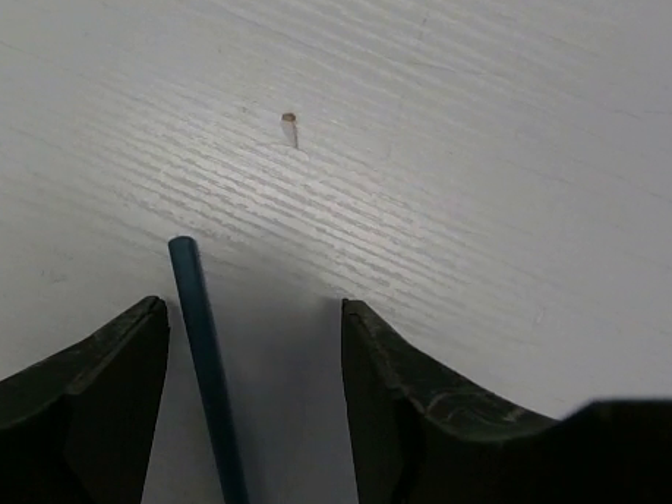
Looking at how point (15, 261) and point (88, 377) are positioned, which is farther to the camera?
point (15, 261)

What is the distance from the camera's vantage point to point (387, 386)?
8.9cm

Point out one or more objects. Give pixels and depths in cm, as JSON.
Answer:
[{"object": "dark teal-blue plastic stick", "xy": [211, 388], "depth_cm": 15.2}]

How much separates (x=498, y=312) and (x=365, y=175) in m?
0.052

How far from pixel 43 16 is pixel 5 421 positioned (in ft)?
0.410

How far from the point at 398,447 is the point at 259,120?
0.104 metres

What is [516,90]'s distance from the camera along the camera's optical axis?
16.5 cm

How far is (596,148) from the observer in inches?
6.58

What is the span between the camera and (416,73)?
0.161 m

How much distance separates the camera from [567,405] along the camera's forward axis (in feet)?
0.539

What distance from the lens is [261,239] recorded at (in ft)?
0.508

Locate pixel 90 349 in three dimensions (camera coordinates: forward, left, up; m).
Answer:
(0.100, 0.045, -0.018)

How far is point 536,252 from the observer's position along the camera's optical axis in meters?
0.164

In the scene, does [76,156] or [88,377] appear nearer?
[88,377]

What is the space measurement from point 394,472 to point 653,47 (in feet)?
0.490

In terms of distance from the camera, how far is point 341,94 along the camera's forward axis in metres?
0.159

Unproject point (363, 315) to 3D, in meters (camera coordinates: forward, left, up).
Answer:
(0.129, -0.006, -0.014)
